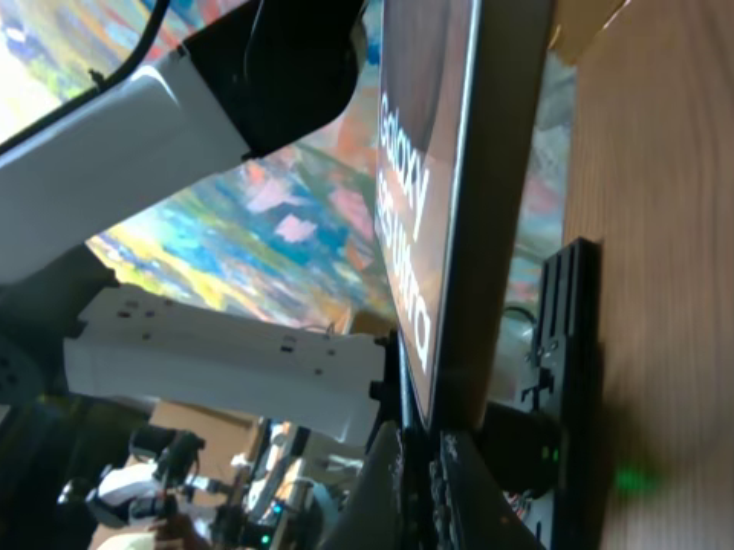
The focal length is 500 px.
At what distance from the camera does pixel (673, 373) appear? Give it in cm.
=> 31.0 centimetres.
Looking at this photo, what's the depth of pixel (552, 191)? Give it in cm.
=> 92.5 centimetres.
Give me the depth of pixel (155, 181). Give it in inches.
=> 9.7 inches.
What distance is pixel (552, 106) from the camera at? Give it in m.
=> 0.767 metres.
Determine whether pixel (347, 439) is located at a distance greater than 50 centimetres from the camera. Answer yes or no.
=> No.
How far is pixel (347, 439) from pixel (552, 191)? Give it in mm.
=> 750 millimetres.
